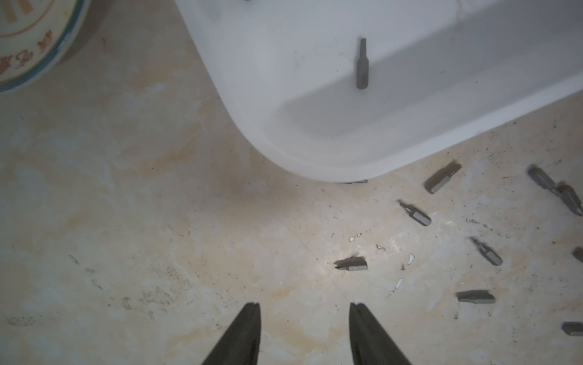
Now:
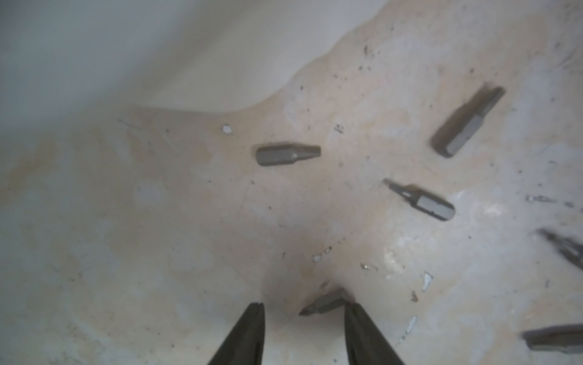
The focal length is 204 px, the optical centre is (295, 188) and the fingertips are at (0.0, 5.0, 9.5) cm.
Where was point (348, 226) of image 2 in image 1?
[373, 222]
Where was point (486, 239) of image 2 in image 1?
[444, 238]
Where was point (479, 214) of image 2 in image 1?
[442, 225]
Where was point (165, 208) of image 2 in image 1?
[263, 197]
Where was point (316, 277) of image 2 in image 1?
[349, 250]
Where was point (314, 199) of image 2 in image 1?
[356, 204]
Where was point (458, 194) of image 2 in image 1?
[434, 213]
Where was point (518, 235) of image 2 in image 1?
[460, 238]
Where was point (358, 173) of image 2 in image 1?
[383, 194]
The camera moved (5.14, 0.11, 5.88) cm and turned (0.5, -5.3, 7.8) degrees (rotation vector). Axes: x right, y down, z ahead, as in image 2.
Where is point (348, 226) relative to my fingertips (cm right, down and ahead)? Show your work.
Match in image 1: (373, 222)
Lens distortion: small
Corrected for the turn = (373, 222) rotated by (-0.5, 5.3, -7.8) degrees = (400, 213)
Shift in x = 400 - 348 = 52 px
Pixels from centre = 400 - 295 = 105 px
Depth = (focal length * move right - pixels from centre * move ahead) / shift = (204 * 5.14 - 105 * 5.88) / 52 = (1048.56 - 617.4) / 52 = 431.16 / 52 = 8.3 cm
Right of the camera ~ 2.2 cm
Down from the camera ~ 1.4 cm
From the fingertips = (right, down, depth) - fingertips = (2.2, 1.4, 8.3) - (0.0, 5.0, 9.5) = (2.2, -3.6, -1.2) cm
Between the fingers? no
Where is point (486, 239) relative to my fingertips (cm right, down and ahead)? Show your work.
Match in image 1: (444, 238)
Lens distortion: small, but non-square pixels can throw off triangulation
Depth by eye ~ 8.0 cm
Right of the camera ~ 7.5 cm
Down from the camera ~ 1.8 cm
From the fingertips = (right, down, depth) - fingertips = (7.5, 1.8, 8.0) - (0.0, 5.0, 9.5) = (7.5, -3.2, -1.5) cm
Between the fingers? no
